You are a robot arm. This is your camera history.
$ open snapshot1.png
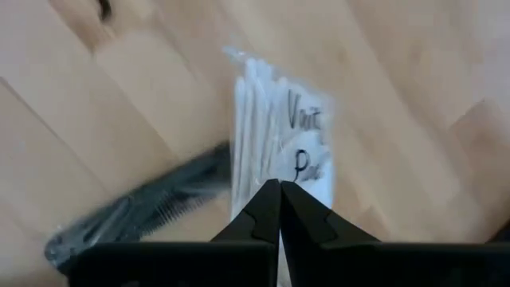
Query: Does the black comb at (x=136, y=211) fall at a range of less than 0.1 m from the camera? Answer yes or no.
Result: no
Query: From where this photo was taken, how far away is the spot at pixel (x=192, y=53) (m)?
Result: roughly 0.157 m
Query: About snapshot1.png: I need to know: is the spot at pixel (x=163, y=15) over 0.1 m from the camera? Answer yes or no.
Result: yes
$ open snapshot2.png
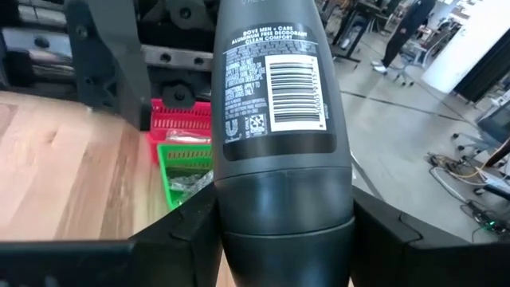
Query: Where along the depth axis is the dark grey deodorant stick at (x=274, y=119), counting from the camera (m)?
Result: roughly 0.073 m
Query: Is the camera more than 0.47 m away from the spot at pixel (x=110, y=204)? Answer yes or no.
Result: no
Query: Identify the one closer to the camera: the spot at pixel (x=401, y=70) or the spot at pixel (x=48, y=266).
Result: the spot at pixel (x=48, y=266)
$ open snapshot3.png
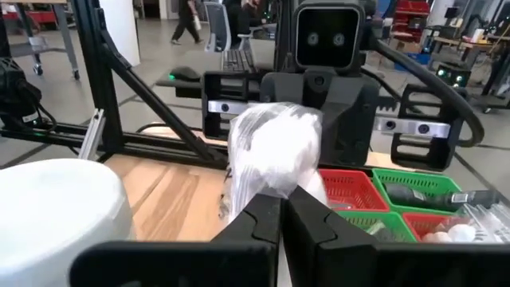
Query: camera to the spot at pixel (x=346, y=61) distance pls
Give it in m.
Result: roughly 0.193 m
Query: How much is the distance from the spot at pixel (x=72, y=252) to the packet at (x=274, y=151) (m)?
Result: roughly 0.124 m
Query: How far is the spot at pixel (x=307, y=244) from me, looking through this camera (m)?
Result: roughly 0.066 m
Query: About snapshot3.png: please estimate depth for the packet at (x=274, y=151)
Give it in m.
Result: roughly 0.105 m
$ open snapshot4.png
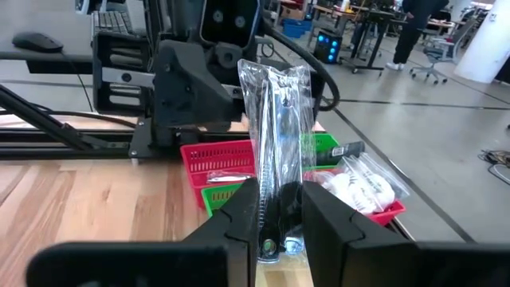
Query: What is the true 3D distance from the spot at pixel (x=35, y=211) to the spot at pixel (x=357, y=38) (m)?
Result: roughly 5.404 m
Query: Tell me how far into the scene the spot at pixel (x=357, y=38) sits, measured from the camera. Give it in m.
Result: roughly 4.814 m
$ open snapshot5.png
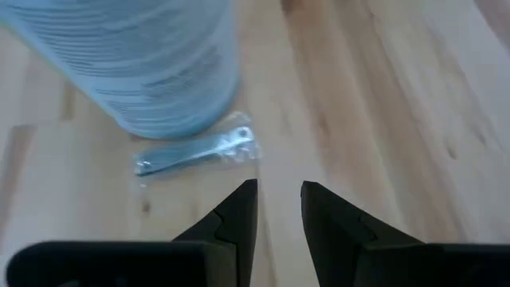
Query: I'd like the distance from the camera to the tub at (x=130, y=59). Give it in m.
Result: roughly 0.109 m
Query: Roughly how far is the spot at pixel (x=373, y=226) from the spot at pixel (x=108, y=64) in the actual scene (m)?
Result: roughly 0.117 m
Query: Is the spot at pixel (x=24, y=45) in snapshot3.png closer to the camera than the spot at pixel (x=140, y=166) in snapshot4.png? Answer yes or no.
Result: no
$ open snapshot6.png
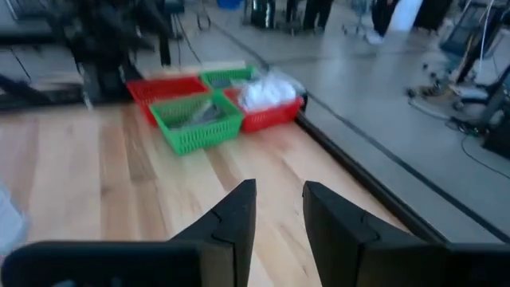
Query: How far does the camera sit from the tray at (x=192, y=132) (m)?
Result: roughly 0.451 m
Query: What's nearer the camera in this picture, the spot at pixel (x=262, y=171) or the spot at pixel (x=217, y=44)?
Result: the spot at pixel (x=262, y=171)
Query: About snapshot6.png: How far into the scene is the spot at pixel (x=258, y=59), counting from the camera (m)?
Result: roughly 3.747 m
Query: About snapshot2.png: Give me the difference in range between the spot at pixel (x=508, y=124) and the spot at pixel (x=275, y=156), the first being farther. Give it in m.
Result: roughly 3.165 m
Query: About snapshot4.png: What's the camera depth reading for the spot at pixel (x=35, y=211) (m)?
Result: roughly 0.366 m
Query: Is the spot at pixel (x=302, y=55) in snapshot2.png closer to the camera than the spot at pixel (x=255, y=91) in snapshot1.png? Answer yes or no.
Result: yes
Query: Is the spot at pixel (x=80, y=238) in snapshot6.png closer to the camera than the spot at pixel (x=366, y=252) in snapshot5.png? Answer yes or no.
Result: no
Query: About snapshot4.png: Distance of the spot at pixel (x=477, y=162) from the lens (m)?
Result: roughly 2.595 m
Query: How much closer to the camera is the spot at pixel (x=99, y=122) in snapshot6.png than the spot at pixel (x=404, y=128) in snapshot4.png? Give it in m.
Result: 2.490 m
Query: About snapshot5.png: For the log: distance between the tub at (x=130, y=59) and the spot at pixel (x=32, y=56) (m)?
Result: roughly 0.174 m
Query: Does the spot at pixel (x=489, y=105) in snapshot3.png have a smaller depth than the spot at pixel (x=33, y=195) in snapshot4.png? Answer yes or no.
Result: no
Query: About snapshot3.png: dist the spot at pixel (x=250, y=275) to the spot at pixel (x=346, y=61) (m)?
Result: roughly 0.190 m
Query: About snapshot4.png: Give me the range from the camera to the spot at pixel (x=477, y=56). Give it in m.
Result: roughly 5.115 m
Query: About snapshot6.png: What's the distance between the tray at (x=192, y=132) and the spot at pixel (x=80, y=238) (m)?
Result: roughly 0.220 m
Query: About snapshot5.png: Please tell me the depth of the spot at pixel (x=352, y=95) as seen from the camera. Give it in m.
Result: roughly 0.199 m
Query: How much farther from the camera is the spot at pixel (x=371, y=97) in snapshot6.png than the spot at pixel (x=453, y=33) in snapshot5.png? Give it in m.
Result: 2.750 m
